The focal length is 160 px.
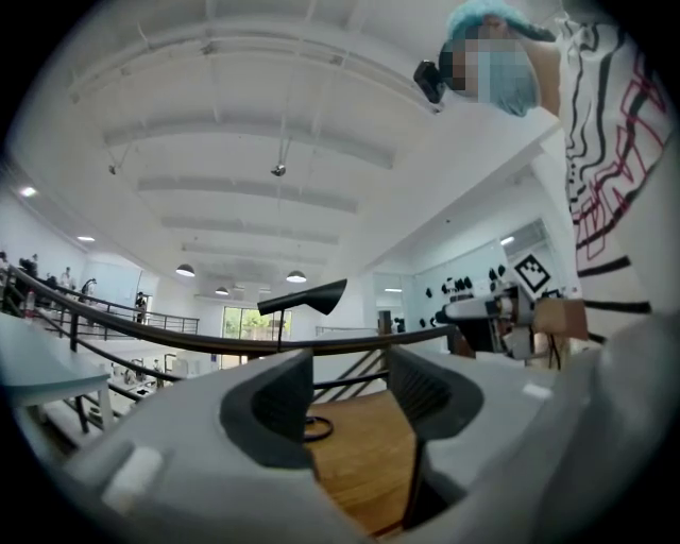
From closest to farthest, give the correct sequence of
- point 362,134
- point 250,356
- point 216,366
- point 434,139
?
1. point 250,356
2. point 434,139
3. point 362,134
4. point 216,366

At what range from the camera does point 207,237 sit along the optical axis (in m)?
4.270

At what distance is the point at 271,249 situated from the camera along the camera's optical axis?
540.2 cm

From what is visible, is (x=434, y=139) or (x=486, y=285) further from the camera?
(x=486, y=285)

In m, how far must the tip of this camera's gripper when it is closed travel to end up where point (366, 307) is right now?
4.098

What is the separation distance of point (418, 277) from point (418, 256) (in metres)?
0.651

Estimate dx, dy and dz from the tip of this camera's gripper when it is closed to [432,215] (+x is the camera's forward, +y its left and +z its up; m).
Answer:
(1.738, -1.107, 0.756)

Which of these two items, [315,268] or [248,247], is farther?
[315,268]

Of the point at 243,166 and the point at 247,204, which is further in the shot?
the point at 247,204

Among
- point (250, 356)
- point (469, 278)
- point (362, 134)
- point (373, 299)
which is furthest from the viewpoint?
point (373, 299)

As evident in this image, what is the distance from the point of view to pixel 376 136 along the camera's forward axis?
2.192 m

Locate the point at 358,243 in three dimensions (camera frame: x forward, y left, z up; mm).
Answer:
(4061, -327, 669)

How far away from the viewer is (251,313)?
636.4 cm

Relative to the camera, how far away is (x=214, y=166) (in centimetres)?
240.8

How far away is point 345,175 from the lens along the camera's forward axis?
119.99 inches

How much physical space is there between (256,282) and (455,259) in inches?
290.49

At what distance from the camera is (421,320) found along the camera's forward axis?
4371 millimetres

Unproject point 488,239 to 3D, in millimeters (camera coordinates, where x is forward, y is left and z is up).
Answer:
(2618, -2915, 622)

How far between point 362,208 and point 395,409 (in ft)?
13.384

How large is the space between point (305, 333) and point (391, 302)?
3950 millimetres

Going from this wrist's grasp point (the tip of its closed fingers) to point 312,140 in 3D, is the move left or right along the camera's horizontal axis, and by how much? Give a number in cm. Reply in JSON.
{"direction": "left", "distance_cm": 54.7}

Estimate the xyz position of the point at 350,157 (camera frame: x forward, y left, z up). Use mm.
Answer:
(2599, -77, 2069)

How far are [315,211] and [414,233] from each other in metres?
2.757

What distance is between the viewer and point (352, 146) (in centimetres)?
238.5

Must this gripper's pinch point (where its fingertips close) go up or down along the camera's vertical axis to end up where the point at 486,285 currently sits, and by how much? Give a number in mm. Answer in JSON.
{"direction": "down", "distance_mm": 271}

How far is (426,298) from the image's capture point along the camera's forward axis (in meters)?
4.253

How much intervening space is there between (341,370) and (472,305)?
101.46 inches
